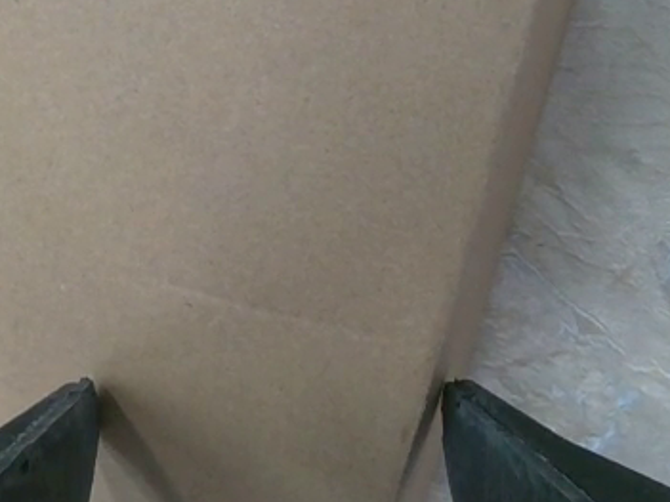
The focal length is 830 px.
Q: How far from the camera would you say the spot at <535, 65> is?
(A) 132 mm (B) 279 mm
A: A
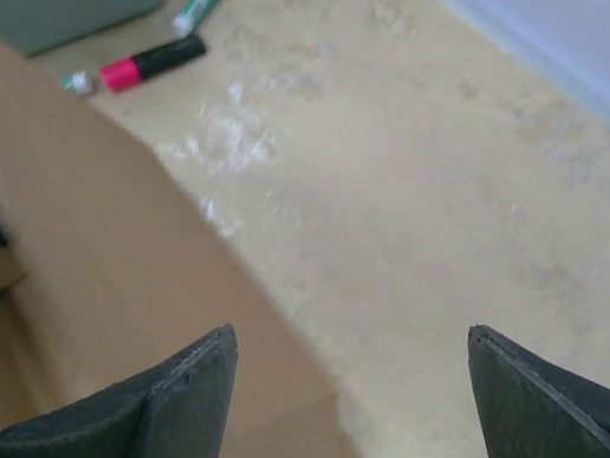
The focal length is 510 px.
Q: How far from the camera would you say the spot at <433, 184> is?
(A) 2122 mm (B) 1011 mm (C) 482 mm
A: C
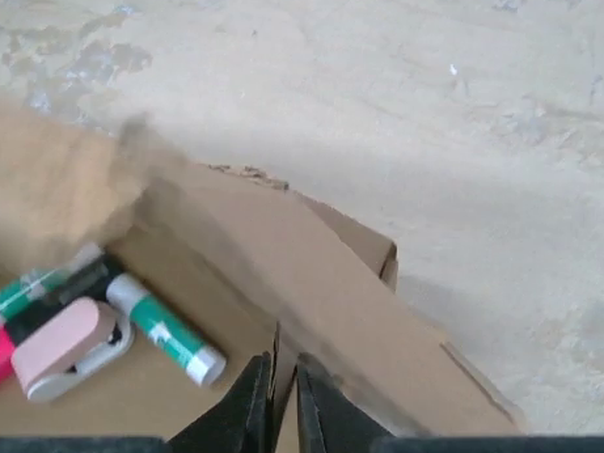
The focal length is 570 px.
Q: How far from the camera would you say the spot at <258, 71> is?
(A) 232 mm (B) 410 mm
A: B
